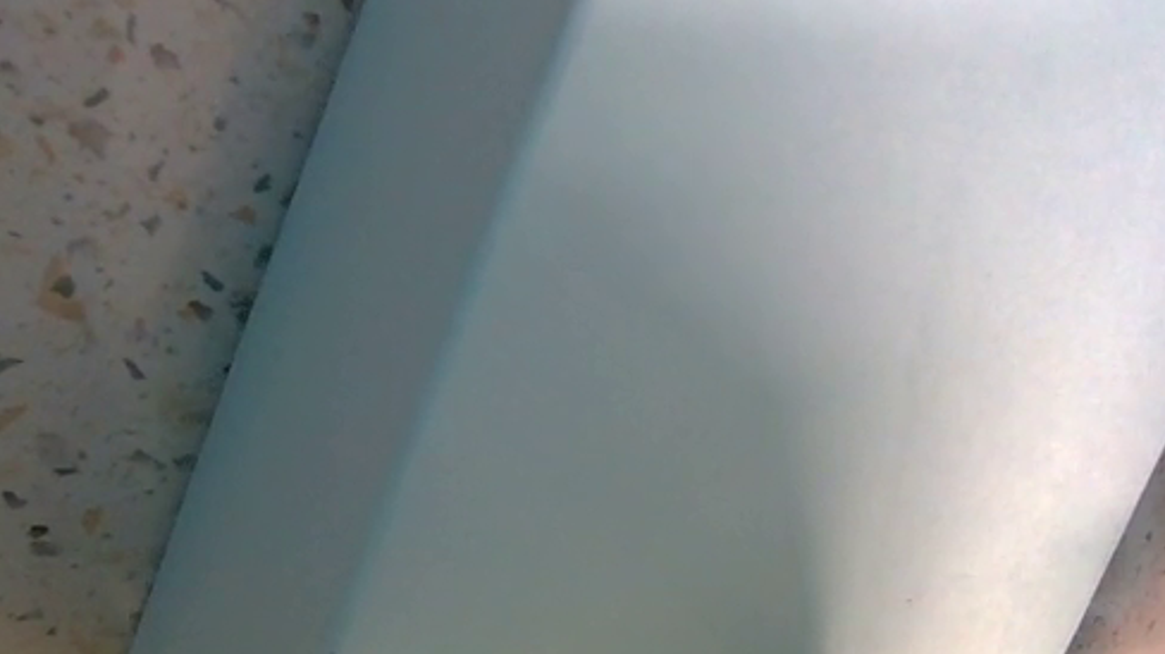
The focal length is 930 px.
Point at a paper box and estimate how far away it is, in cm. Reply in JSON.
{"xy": [683, 430], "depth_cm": 7.6}
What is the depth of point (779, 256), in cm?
7.5
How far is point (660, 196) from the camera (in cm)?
6.9
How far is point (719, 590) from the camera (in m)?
0.084
